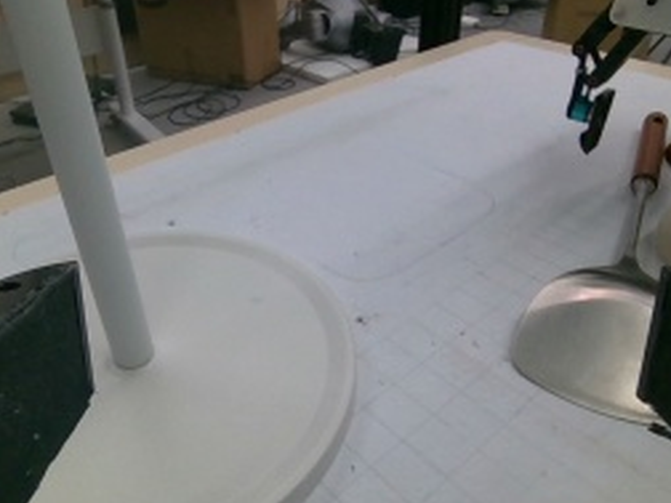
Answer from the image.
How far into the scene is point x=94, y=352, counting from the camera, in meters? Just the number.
0.268
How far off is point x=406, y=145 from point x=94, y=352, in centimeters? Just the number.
30.3
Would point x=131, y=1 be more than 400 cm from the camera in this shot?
no
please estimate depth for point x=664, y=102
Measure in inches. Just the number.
21.9
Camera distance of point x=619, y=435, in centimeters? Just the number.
24.9
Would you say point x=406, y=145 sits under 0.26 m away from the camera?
no
